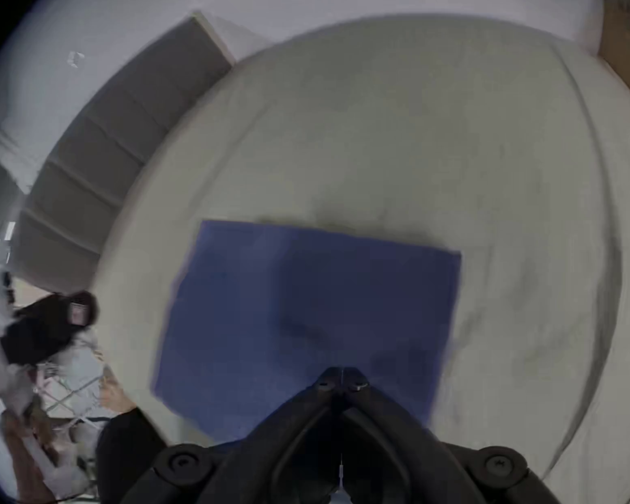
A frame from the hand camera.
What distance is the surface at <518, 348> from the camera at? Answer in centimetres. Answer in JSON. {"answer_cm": 9.6}
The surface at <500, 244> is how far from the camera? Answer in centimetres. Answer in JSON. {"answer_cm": 12.5}
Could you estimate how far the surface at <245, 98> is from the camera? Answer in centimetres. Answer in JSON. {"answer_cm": 42.8}
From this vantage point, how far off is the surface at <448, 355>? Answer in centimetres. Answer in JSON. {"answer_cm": 11.6}
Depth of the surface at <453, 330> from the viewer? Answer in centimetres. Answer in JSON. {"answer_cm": 12.1}
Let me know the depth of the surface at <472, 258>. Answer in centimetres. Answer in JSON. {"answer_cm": 13.2}
